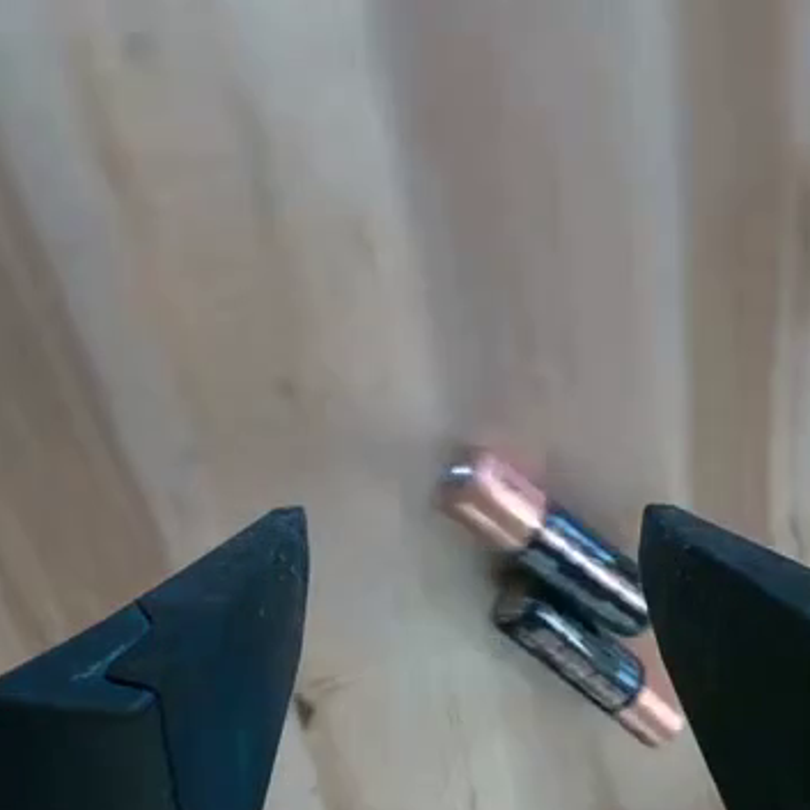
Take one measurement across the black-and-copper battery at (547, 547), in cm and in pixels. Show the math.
Real span ≈ 1.3 cm
Edges: (531, 570), (572, 515)
Span in the image = sqrt((572 - 531)^2 + (570 - 515)^2) = 69 px
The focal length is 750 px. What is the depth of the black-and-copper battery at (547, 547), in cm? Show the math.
Depth = focal length * real span / span in the image = 750 * 1.3 / 69 = 14.1 cm
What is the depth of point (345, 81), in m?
0.113
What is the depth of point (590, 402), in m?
0.139
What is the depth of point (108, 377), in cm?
13.1
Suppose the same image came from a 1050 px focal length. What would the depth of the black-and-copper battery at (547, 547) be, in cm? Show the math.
Depth = focal length * real span / span in the image = 1050 * 1.3 / 69 = 19.8 cm
